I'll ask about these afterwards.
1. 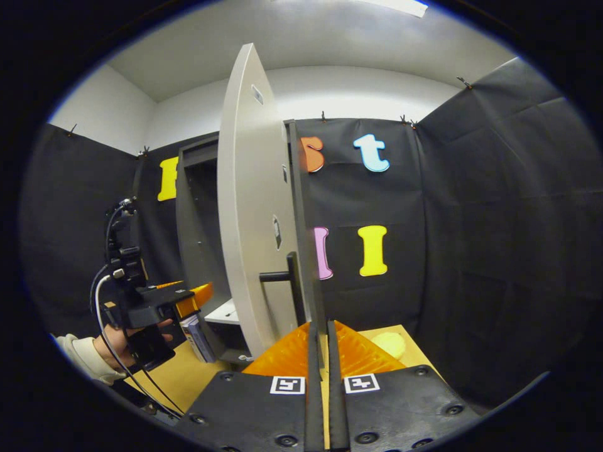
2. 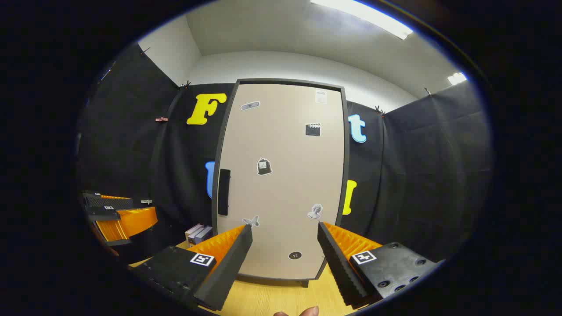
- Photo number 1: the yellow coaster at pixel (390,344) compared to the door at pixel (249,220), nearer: door
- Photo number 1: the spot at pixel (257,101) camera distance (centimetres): 19.6
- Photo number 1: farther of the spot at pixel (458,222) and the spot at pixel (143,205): spot at pixel (143,205)
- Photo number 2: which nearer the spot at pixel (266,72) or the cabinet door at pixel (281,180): cabinet door at pixel (281,180)
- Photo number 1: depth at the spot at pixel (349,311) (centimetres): 98.8
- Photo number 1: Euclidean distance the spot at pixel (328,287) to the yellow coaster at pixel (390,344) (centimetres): 49.6
